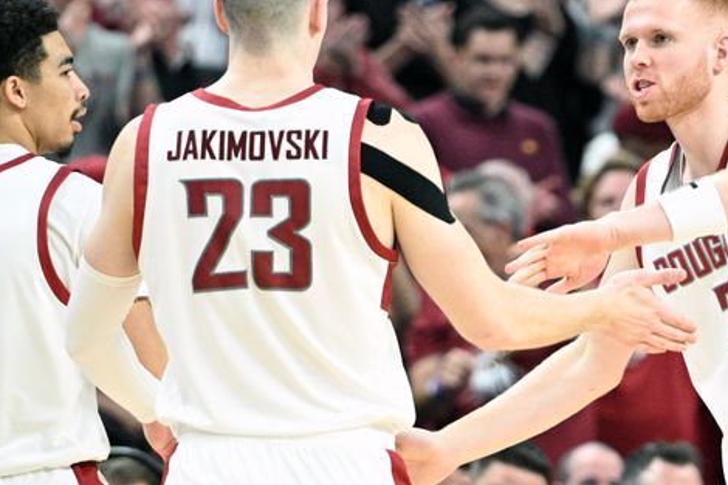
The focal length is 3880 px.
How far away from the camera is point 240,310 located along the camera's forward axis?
8497 mm

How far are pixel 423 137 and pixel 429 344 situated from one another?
9.78 metres

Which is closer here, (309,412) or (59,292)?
(309,412)

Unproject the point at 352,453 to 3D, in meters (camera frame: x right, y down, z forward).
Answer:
(-0.03, 0.46, 8.50)

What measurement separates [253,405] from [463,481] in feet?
28.6

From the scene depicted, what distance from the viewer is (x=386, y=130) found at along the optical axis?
8.60m

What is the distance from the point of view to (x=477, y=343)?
919cm

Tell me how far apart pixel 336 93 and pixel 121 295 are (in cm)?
90

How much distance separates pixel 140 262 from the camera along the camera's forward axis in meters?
8.80

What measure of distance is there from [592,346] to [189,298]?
2.57 metres

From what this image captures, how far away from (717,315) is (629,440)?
302 inches

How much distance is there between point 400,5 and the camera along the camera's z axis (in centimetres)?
2338

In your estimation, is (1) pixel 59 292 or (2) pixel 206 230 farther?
(1) pixel 59 292

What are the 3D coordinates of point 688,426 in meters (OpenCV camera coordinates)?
(1.50, 0.85, 17.95)

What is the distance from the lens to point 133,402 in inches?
387

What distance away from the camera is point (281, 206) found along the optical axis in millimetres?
8491

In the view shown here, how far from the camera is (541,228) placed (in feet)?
69.5

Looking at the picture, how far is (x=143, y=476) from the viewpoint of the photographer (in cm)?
1485

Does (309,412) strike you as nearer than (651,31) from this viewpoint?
Yes

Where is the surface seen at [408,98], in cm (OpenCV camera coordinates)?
(26, -86, 2304)

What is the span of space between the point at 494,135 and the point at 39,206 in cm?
1139
